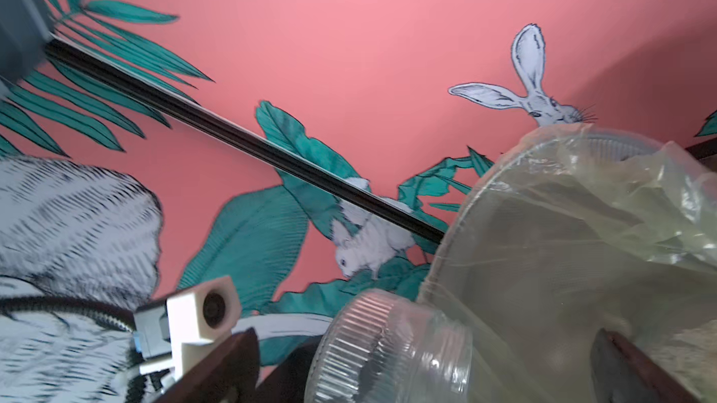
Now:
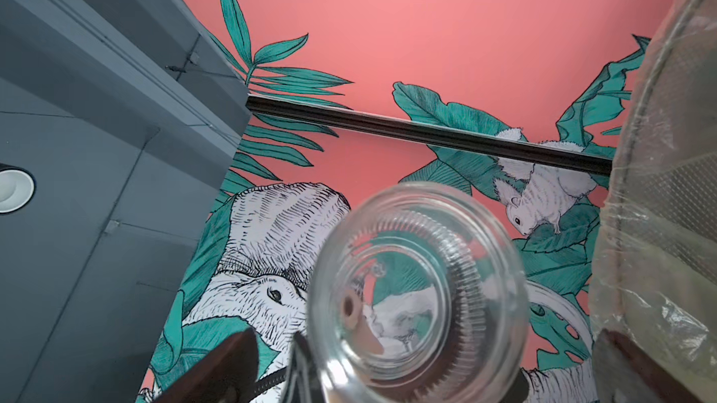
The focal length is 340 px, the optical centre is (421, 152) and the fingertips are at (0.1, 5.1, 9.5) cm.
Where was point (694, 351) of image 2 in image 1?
[457, 395]
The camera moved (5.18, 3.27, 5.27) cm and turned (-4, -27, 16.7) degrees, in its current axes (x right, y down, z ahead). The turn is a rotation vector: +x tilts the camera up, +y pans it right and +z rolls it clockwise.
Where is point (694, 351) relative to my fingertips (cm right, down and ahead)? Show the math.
In image 1: (457, 395)
Lens distortion: small, but non-square pixels can throw off triangulation
Estimated depth ≈ 18.4 cm
Right of the camera ≈ 14.8 cm
Down from the camera ≈ 10.1 cm
From the fingertips = (right, down, depth) - fingertips = (14.8, 10.1, 18.4) - (0.1, 5.1, 9.5) = (14.7, 5.0, 8.9) cm
Between the fingers? no
